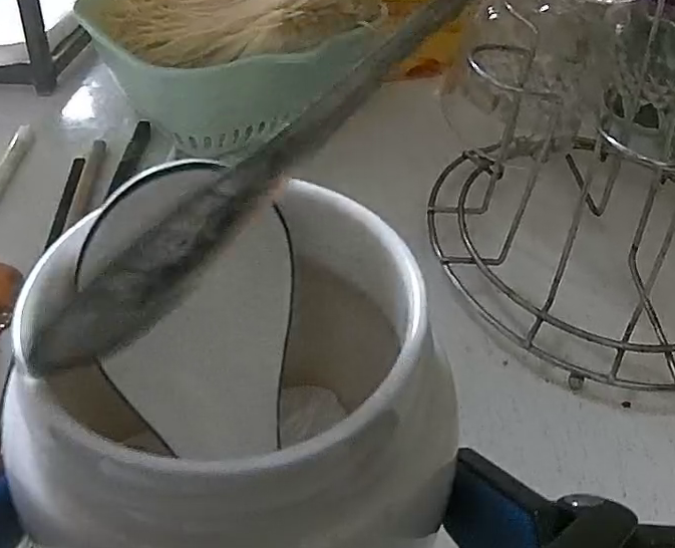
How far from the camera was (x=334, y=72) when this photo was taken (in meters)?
0.35

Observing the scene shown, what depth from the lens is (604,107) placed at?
30.5cm

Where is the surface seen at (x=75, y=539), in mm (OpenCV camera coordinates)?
(-34, 36, 91)

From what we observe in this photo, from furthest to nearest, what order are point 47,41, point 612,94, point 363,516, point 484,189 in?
point 47,41, point 484,189, point 612,94, point 363,516

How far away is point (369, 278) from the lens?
0.395 ft

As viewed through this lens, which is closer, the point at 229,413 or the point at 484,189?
the point at 229,413

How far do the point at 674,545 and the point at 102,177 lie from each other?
32.2 cm

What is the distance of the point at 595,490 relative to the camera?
0.772 feet

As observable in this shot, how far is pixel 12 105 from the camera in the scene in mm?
405

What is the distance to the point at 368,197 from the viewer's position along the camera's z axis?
345 mm

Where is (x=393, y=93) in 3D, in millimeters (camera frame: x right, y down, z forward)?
(34, -103, 420)

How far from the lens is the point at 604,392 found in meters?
0.27

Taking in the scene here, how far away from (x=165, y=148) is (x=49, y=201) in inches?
2.64

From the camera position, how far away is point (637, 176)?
1.192ft

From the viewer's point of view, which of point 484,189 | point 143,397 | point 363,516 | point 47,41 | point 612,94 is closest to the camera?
point 363,516

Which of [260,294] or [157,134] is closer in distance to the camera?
[260,294]

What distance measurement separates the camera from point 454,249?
1.057 feet

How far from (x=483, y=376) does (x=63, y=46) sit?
0.33 m

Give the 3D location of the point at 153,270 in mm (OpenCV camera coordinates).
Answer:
(-29, -1, 114)

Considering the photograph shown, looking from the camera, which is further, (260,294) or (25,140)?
(25,140)

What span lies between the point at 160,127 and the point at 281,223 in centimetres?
25.4

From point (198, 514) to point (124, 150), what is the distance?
0.31m

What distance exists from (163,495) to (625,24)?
0.883 ft
